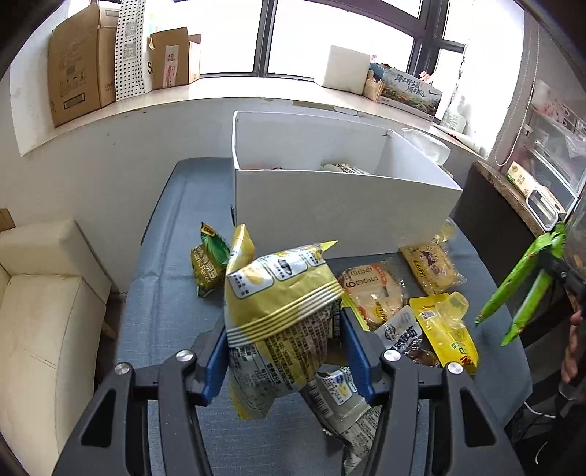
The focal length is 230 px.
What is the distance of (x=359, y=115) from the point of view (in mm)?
401

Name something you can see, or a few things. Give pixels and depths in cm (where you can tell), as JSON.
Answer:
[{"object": "white open box", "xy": [341, 205], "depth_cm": 21.1}, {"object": "yellow snack bag", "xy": [278, 311], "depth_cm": 8.9}, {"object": "small green bag", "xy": [207, 262], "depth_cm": 21.3}, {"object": "cream sofa", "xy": [44, 311]}, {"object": "blue table", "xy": [158, 293], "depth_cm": 21.2}]

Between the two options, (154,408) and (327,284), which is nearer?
(327,284)

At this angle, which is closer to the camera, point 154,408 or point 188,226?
point 154,408

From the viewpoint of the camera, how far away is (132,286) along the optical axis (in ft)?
0.696

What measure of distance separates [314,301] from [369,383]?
0.042 meters

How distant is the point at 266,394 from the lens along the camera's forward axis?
3.52 inches

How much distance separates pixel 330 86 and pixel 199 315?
2.701 ft

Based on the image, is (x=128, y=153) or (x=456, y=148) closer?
(x=128, y=153)

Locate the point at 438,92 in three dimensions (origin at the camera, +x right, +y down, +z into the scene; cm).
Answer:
(60.1, -64.7, 57.4)

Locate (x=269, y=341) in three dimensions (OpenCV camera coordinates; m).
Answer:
(-0.008, 0.035, 0.085)

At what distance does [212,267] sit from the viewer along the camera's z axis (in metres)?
0.210

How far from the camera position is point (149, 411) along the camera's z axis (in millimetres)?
132

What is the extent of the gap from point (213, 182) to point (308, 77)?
0.764 m

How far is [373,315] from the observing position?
21.2 cm

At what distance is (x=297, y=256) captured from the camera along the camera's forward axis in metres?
0.104

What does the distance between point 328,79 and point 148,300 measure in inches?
32.86

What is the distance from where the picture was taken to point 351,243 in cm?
26.0
